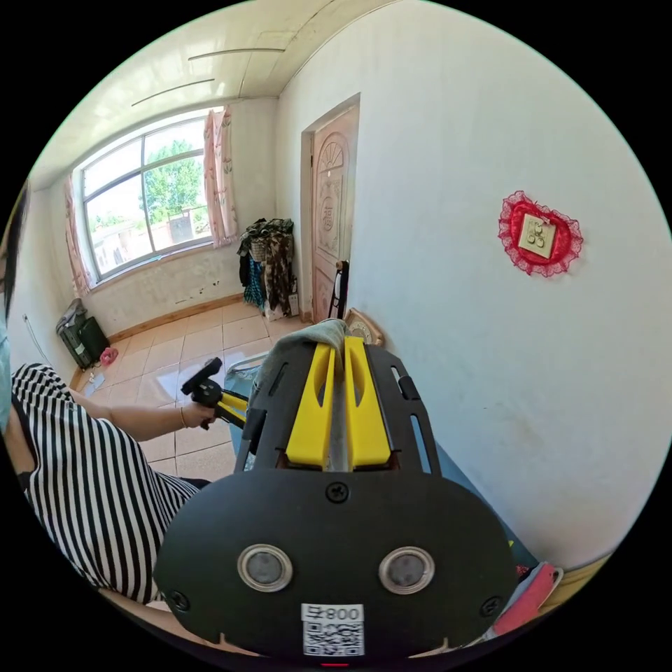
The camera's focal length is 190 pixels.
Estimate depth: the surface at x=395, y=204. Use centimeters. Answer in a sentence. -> The surface at x=395, y=204 sits 92.4 cm from the camera.
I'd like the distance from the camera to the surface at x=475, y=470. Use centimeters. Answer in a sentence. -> The range from the camera to the surface at x=475, y=470 is 72.8 cm.
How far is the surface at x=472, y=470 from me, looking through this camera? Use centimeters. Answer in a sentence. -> The distance between the lens and the surface at x=472, y=470 is 74.2 cm.
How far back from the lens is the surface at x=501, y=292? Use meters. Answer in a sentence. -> The surface at x=501, y=292 appears at a camera distance of 0.580 m.
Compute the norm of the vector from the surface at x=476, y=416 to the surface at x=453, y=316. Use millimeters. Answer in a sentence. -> The surface at x=453, y=316 lies at a distance from the surface at x=476, y=416 of about 481 mm.
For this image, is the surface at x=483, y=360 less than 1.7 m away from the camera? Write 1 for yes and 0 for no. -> 1
